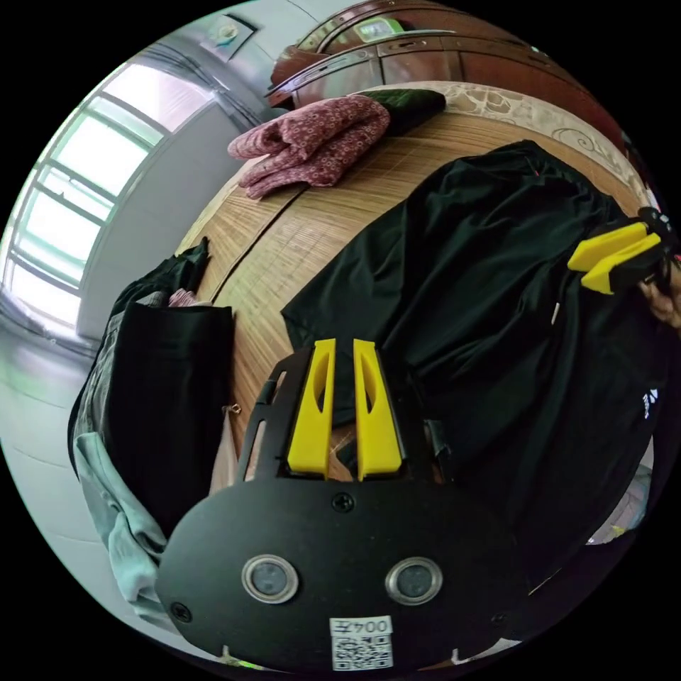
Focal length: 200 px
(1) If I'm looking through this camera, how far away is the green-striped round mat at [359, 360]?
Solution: I'd need a view that shows the green-striped round mat, and this one doesn't.
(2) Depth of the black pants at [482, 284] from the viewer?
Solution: approximately 6.4 inches
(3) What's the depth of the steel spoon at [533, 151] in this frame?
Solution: I can't tell, because I don't see any steel spoon.
